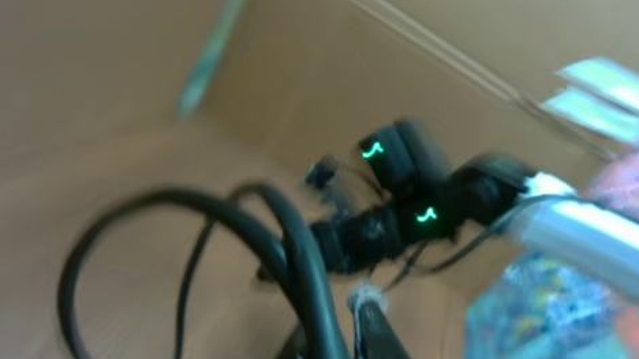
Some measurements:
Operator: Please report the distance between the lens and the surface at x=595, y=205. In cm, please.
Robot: approx. 38.0 cm
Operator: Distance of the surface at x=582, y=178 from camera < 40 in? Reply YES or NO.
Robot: YES
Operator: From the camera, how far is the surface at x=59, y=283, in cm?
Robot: approx. 58.0 cm
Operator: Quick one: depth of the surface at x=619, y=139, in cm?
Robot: approx. 80.3 cm
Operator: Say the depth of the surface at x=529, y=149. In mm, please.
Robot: approx. 865 mm
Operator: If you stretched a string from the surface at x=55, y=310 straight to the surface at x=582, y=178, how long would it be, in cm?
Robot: approx. 90.5 cm
